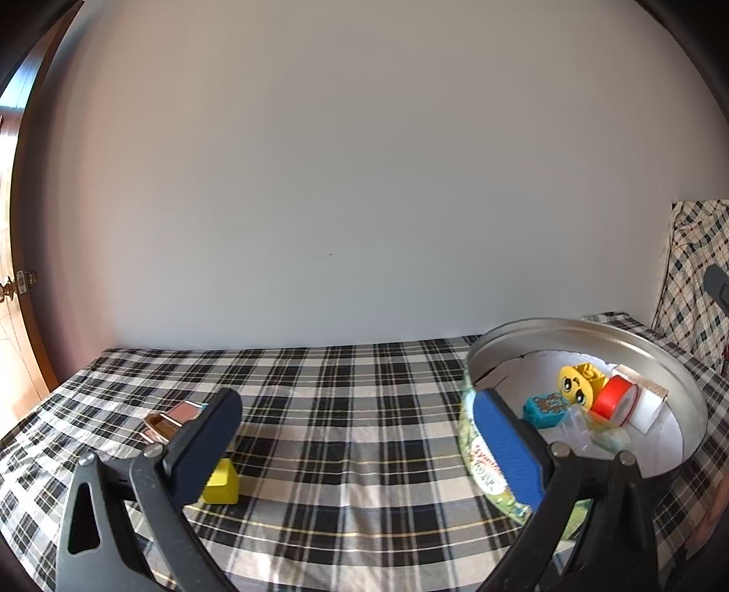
The range from the camera to the point at [389, 512] is 154 millimetres.
The range from the camera to the point at [222, 178] is 342 millimetres.
The range from the camera to the point at [258, 99] is 302 millimetres.
The range from the camera to the point at [315, 430] is 244 millimetres.
The range from the camera to the point at [402, 130] is 320 millimetres.
The range from the camera to the point at [254, 360] is 383 millimetres.
The 3D distance between the point at [258, 99] and the point at [402, 130] comes to 217 millimetres.
